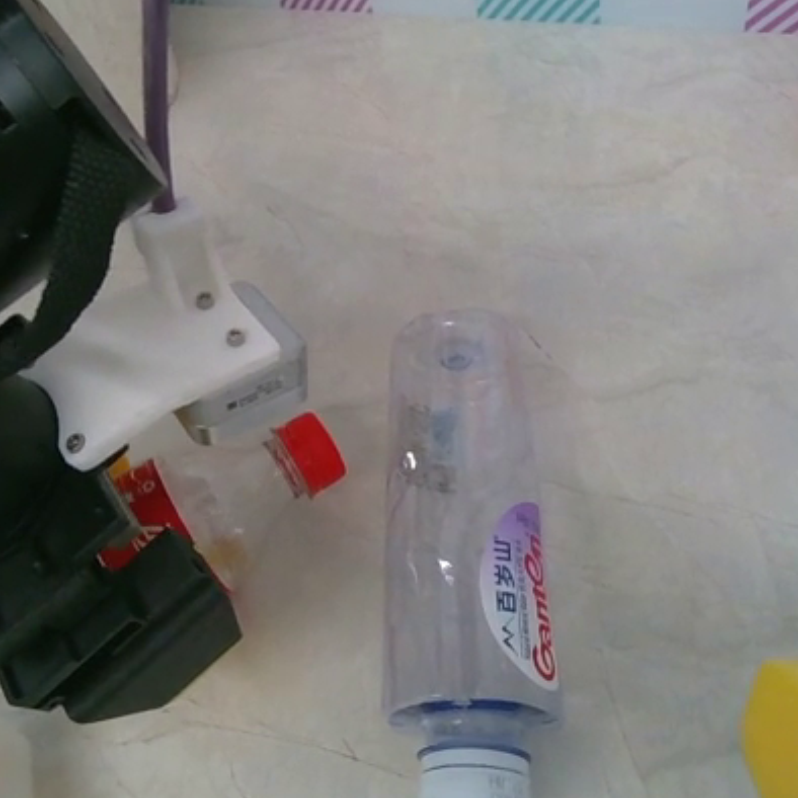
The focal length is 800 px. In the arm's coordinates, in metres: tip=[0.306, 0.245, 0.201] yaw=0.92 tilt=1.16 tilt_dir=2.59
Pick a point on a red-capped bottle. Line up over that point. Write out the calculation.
Red-capped bottle: at (221, 497)
Spot straight below the gripper: below the image
Offset right in the image: about -0.098 m
Offset up in the image: about 0.164 m
Image right, in the arm's axes = (cos(yaw), sin(yaw)) = (cos(0.92), sin(0.92)) = (0.606, 0.796)
Image up, in the arm's axes = (-sin(yaw), cos(yaw)) = (-0.796, 0.606)
Move = offset right * image right + offset up * image up = -0.098 * (0.606, 0.796) + 0.164 * (-0.796, 0.606) = (-0.190, 0.021) m
Target = tip + move = (0.306, 0.245) + (-0.190, 0.021) = (0.116, 0.266) m
Distance to move = sqrt((-0.190)^2 + 0.021^2) = 0.191 m
Already lined up (within 0.02 m)? 0.191 >= 0.02, so no
